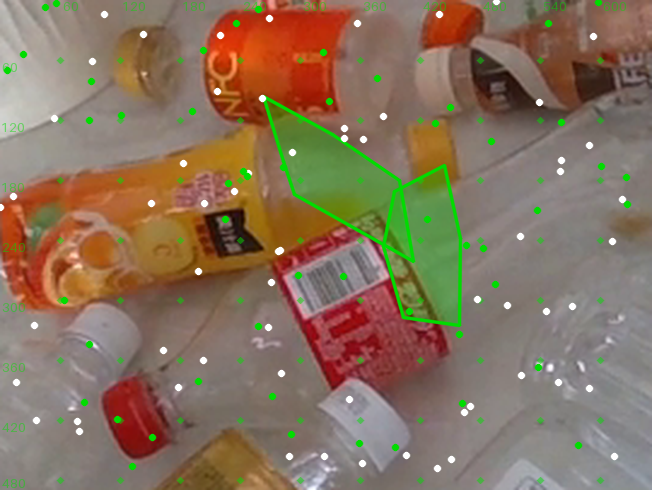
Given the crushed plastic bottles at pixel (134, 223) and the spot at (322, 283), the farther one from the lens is the crushed plastic bottles at pixel (134, 223).
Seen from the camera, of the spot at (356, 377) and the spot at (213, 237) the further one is the spot at (213, 237).
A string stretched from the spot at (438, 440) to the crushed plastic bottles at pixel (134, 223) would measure 15.3 cm.
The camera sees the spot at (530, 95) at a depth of 42.8 cm.
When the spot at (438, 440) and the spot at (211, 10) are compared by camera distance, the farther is the spot at (211, 10).
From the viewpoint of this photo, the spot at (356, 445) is 32.2 cm away.
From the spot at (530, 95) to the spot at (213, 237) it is 15.5 cm.
